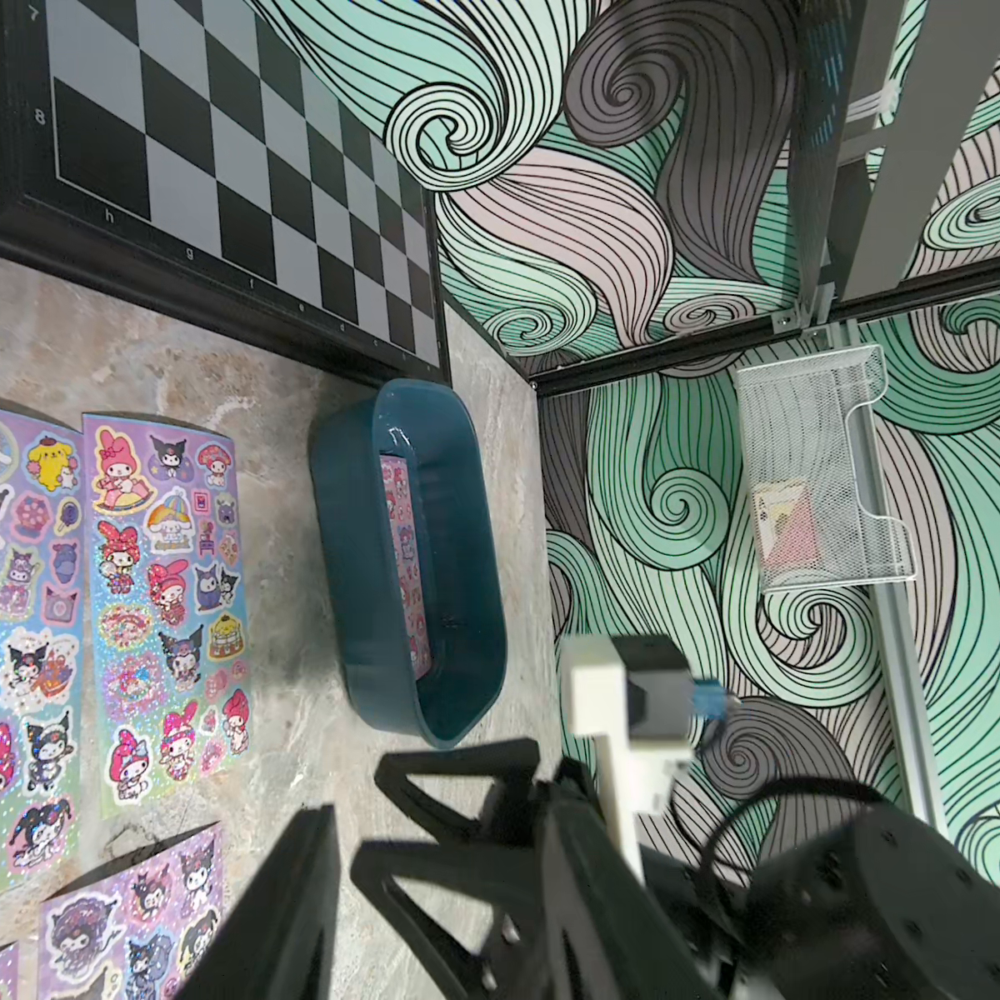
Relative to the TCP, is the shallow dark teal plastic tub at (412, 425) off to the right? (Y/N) N
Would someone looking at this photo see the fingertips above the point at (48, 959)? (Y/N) Y
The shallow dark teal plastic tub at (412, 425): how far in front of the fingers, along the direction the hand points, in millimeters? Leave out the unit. 400
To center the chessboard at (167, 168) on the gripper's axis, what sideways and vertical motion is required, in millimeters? left: 132 and up: 103
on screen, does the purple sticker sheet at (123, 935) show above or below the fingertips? below
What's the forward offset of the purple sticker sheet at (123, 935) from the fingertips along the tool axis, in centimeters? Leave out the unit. 7.9
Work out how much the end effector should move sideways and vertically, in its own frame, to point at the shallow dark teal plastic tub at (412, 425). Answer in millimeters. left: 26 and down: 70
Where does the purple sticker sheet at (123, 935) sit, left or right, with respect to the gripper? left
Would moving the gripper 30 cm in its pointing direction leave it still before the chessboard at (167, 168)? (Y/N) N
